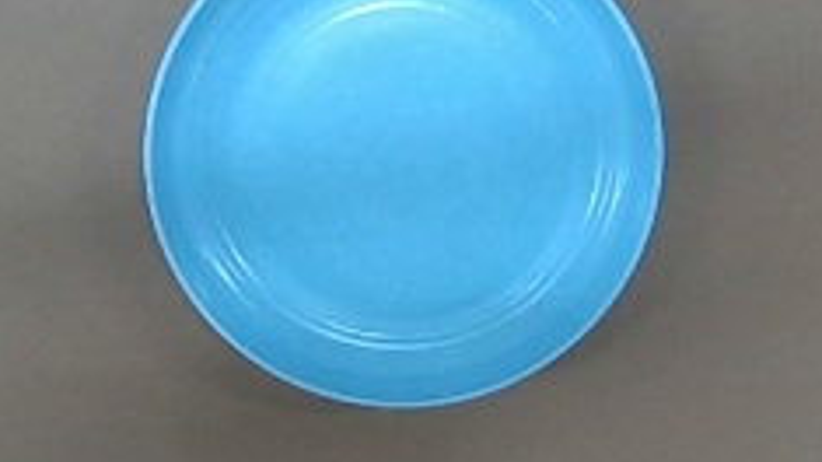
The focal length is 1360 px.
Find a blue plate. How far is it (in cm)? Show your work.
Position in the image: (407, 106)
Endpoints: (145, 152), (662, 152)
Span in the image = 662 - 145 = 517 px
True span ≈ 19.7 cm
Depth = focal length * true span / span in the image = 1360 * 19.7 / 517 = 51.8 cm
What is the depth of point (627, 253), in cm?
52.8
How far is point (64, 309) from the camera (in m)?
0.548
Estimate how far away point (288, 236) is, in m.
0.537
